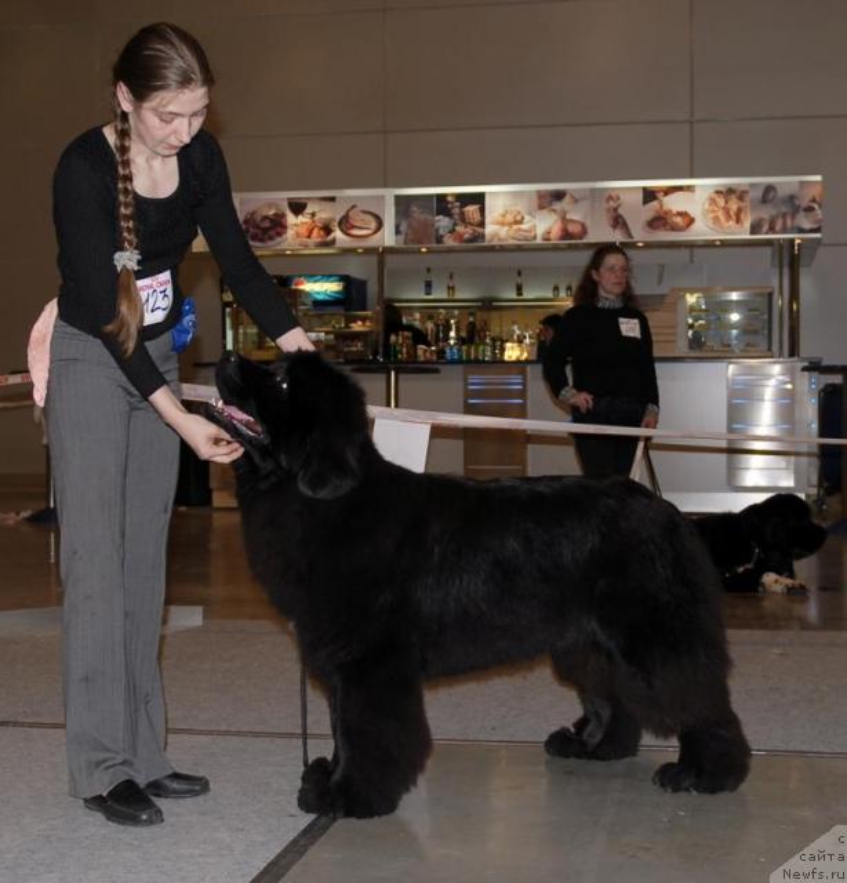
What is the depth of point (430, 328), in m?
13.613
